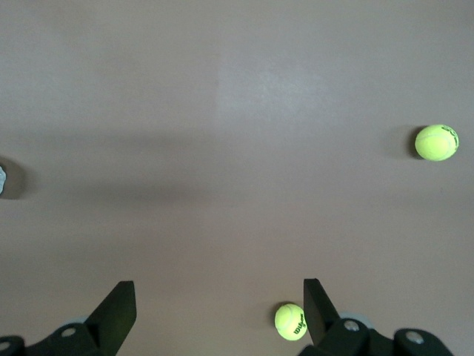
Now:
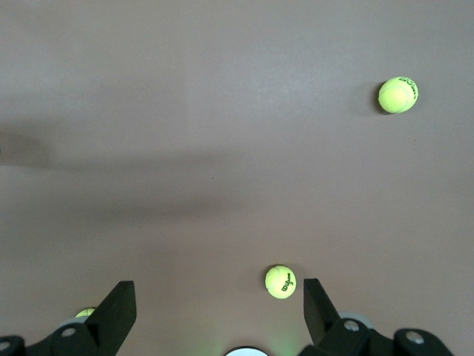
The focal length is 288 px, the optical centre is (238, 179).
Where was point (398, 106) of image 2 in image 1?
[437, 154]
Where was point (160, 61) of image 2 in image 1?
[190, 75]
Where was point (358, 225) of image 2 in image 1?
[374, 267]
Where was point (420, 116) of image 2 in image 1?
[451, 164]
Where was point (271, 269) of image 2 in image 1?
[282, 307]
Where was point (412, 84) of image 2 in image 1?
[454, 135]
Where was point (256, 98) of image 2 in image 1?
[290, 127]
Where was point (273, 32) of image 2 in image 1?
[317, 60]
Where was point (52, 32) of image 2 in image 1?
[68, 25]
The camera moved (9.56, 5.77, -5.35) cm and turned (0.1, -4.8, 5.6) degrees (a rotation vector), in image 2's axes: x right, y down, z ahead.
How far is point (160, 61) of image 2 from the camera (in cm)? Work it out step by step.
In image 1: (190, 75)
Lens distortion: small
Corrected for the turn = (190, 75) rotated by (-0.1, 4.8, -5.6) degrees = (205, 81)
Shift in x = 205 - 160 = 45 px
Pixels from centre = 205 - 238 = -33 px
Depth = (focal length · move right - pixels from centre · move ahead) / shift = (288 · 9.56 - (-33) · (-5.35)) / 45 = (2753.28 - 176.55) / 45 = 2576.73 / 45 = 57.3 cm
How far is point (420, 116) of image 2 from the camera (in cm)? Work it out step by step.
In image 1: (451, 164)
Lens distortion: small
Corrected for the turn = (451, 164) rotated by (-0.1, 4.8, -5.6) degrees = (488, 140)
Shift in x = 488 - 420 = 68 px
Pixels from centre = 488 - 238 = 250 px
Depth = (focal length · move right - pixels from centre · move ahead) / shift = (288 · 9.56 - 250 · (-5.35)) / 68 = (2753.28 - (-1337.5)) / 68 = 4090.78 / 68 = 60.2 cm
